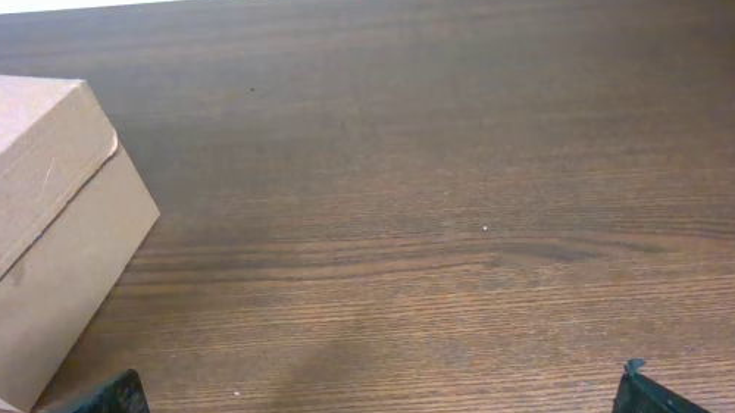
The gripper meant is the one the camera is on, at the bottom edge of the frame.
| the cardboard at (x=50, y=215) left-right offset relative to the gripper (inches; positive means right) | -6.2 |
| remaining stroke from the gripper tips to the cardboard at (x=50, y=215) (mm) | 131 |
